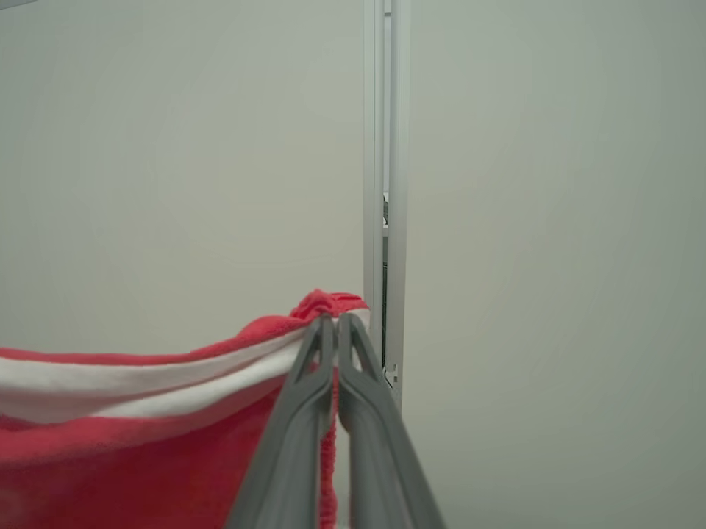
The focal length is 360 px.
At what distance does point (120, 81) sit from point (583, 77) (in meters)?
0.820

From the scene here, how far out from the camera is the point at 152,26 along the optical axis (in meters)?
0.691

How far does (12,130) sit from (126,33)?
331 mm

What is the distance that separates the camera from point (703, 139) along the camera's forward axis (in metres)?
0.574

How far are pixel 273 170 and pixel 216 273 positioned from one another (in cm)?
22.5

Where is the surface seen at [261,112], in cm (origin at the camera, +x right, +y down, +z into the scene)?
(-16.8, -27.6, 67.2)

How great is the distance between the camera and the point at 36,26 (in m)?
0.721

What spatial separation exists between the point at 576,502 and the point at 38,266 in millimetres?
1155

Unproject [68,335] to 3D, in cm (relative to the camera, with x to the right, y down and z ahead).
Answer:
(-61.5, 15.2, 73.1)

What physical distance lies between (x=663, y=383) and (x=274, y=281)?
2.240 feet

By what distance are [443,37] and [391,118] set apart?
0.146 meters

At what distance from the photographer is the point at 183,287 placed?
0.701 meters

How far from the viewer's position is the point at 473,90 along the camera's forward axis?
621mm

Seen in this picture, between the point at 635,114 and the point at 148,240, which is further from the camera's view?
the point at 148,240

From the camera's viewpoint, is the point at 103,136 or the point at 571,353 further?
the point at 103,136

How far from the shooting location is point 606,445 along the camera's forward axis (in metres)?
0.610

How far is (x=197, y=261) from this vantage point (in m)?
0.696

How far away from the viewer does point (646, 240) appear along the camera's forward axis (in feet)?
1.951

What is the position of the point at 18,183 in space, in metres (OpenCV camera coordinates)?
(-0.715, -0.176, 0.733)

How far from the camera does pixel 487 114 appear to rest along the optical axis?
62.0cm
